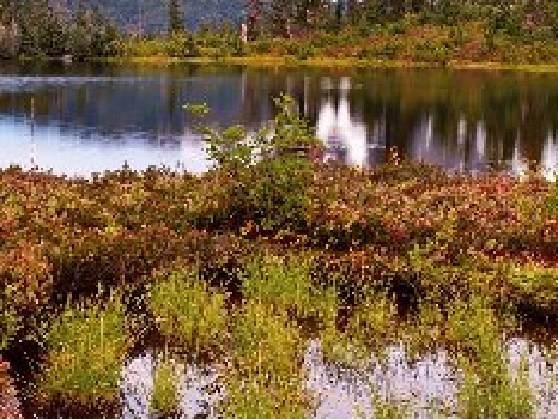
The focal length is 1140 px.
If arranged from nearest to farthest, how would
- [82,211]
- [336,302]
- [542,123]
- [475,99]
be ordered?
1. [336,302]
2. [82,211]
3. [542,123]
4. [475,99]

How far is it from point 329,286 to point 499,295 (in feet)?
9.25

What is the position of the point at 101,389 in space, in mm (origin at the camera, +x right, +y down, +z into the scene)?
(-2121, 2153, 13471)

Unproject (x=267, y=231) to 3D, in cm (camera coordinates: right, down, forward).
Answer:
(-24, 41, 2175)

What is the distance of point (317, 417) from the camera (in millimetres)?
13580

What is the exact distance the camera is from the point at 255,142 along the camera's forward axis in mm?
21888

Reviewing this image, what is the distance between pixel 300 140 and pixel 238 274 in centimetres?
338

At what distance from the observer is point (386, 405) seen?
12.7 m

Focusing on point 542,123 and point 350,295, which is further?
point 542,123

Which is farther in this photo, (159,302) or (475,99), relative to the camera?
(475,99)

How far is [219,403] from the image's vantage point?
13.5 m

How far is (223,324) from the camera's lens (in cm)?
1639

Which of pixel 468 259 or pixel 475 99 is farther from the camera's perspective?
pixel 475 99

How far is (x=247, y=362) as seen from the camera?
49.2 feet

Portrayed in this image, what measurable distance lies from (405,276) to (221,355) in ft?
15.4

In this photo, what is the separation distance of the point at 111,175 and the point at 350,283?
34.4ft

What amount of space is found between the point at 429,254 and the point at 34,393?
29.2ft

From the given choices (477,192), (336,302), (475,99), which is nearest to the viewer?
(336,302)

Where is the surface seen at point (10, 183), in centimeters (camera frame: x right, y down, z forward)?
(-611, -60, 2551)

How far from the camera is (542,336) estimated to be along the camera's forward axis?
17.5 meters

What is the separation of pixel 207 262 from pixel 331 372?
480 centimetres

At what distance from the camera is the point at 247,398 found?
1271cm

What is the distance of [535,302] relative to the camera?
60.0 ft
